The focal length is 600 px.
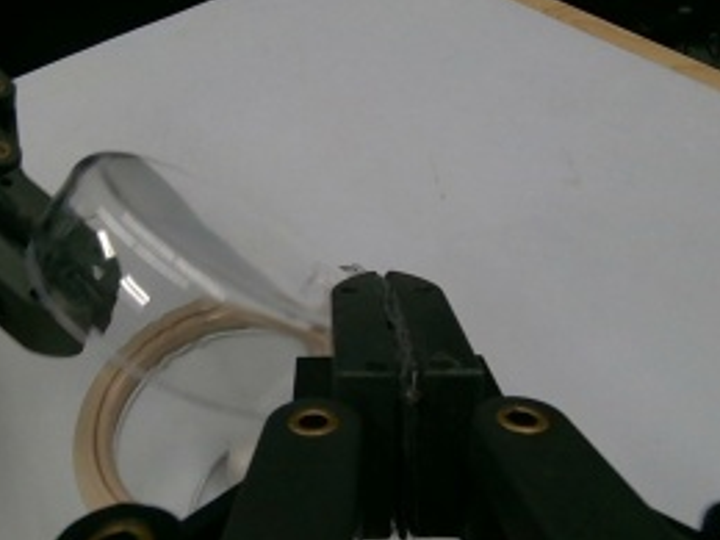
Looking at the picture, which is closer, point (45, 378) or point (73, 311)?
point (73, 311)

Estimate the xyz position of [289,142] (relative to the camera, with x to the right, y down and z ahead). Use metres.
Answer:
(-0.045, -0.080, 0.379)

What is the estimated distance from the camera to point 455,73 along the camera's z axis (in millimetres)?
413

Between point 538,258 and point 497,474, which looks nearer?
point 497,474

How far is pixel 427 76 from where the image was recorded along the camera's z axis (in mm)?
414

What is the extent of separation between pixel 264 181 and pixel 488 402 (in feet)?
0.988

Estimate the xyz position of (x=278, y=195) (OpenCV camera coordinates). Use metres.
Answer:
(-0.048, -0.043, 0.348)

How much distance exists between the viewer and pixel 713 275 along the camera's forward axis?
0.946 feet

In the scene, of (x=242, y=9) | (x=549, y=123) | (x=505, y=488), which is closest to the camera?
(x=505, y=488)

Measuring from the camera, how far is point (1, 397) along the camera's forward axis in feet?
0.896

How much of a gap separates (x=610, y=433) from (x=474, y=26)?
12.69 inches

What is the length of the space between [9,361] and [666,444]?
0.970 ft

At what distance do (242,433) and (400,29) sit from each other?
13.08 inches

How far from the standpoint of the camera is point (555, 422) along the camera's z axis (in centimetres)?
6.9

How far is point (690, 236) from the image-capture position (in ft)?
1.001

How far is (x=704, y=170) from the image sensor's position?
0.334 m

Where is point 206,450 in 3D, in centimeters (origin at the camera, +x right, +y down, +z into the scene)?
(-6.5, 7.6, 25.0)

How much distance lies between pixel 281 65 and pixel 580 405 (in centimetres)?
31.5

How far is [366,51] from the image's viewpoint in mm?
441

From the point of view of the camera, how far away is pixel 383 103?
0.398 metres

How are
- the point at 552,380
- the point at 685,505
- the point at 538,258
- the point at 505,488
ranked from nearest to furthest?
the point at 505,488 → the point at 685,505 → the point at 552,380 → the point at 538,258

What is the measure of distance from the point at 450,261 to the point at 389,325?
219 mm

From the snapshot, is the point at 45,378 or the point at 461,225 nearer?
the point at 45,378
